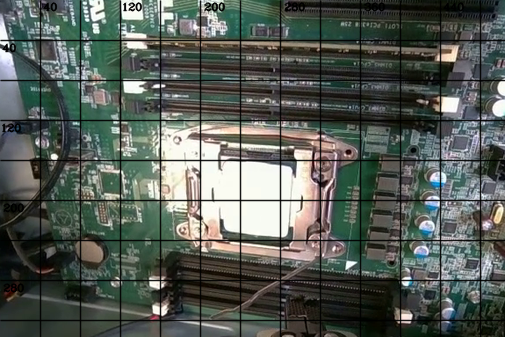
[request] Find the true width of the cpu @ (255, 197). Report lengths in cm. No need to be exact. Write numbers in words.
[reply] Four centimetres.
